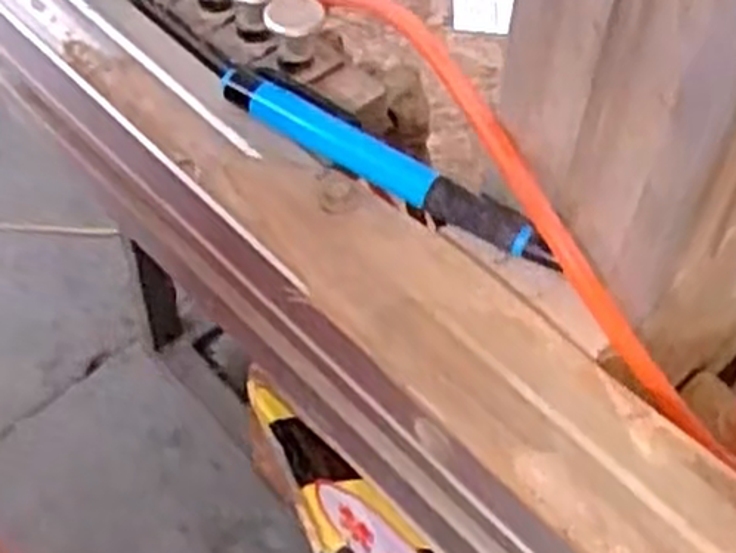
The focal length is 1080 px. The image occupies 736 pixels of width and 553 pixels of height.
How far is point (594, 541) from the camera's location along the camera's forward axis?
0.265m

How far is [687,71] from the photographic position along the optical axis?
242mm

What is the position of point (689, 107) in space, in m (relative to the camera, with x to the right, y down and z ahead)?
(0.075, -0.039, 0.248)

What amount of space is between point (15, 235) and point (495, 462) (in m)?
1.506

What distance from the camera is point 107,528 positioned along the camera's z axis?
154.2cm

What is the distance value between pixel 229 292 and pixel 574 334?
0.405ft

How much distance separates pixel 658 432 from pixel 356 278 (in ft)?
0.295

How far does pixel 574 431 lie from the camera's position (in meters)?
0.280

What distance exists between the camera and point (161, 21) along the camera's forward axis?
0.361 metres

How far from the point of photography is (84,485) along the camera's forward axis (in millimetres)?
1559

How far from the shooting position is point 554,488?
0.272m

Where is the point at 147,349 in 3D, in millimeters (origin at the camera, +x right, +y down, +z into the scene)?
(-312, 101, 1552)

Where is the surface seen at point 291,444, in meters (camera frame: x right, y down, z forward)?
(-0.027, 0.059, 0.394)

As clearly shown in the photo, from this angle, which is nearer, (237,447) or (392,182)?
(392,182)

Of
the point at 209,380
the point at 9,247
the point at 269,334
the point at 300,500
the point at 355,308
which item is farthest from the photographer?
the point at 9,247

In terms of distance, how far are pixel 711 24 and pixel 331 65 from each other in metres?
0.151

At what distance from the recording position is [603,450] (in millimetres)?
277

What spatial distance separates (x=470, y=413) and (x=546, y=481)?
0.085 feet

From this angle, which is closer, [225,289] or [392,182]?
[392,182]

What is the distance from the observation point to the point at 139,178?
0.367 m

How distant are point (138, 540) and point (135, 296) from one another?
0.335m

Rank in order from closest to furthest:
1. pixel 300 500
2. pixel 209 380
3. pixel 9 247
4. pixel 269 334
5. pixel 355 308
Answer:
pixel 355 308 → pixel 269 334 → pixel 300 500 → pixel 209 380 → pixel 9 247
